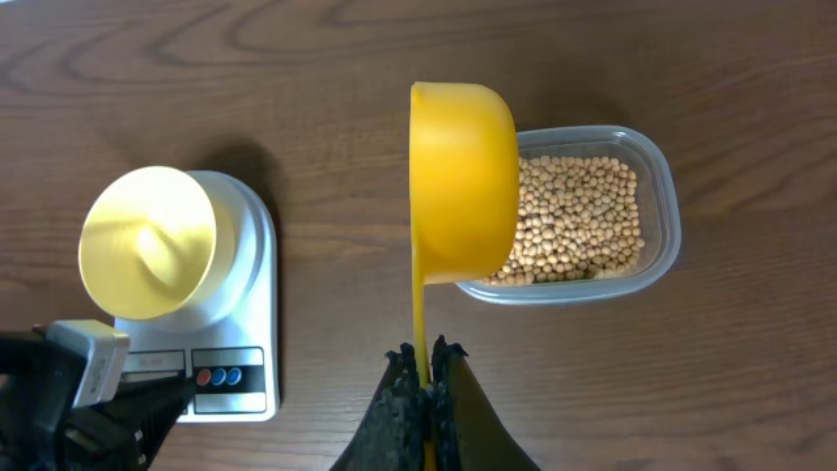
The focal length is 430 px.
What is the depth value of the pale yellow bowl located at (158, 233)? approx. 0.366 meters
How wide must the gripper open to fit around the pale yellow bowl located at (158, 233)? approx. 0.121 meters
Tell me the distance from the camera to the white scale located at (211, 342). approx. 0.362 meters
